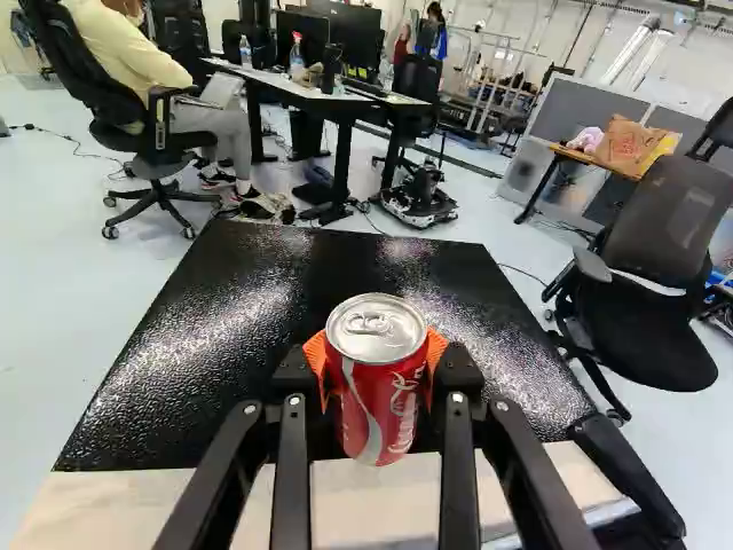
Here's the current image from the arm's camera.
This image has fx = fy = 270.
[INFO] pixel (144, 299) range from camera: 48.7 inches
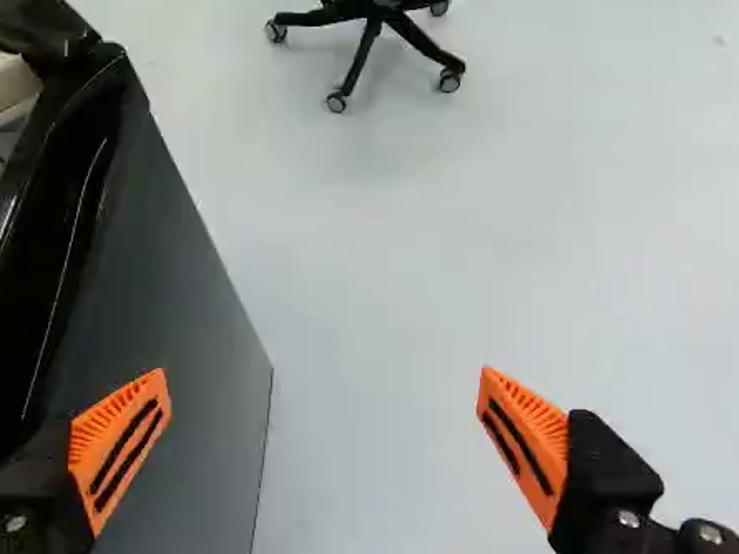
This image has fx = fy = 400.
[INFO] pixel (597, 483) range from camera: 4.7 inches
